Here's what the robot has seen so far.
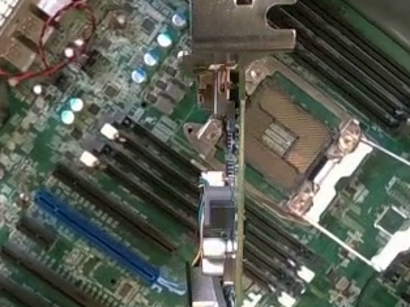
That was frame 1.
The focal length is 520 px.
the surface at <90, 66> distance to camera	306mm
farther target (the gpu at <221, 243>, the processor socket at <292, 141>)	The processor socket
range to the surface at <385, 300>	333mm
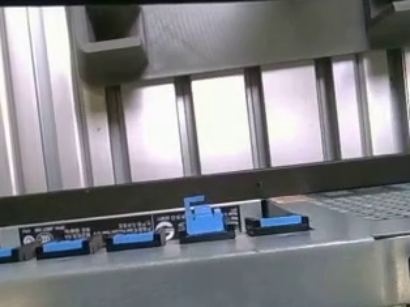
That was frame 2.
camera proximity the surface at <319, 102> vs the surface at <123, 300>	The surface at <123, 300>
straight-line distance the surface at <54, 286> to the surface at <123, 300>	17mm
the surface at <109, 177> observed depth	286mm
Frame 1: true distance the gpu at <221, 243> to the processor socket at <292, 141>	184mm
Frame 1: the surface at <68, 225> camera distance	311mm
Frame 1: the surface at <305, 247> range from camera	321mm
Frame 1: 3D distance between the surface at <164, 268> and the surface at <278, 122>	116mm
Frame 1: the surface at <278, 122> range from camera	323mm
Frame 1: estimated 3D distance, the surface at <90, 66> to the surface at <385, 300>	238mm
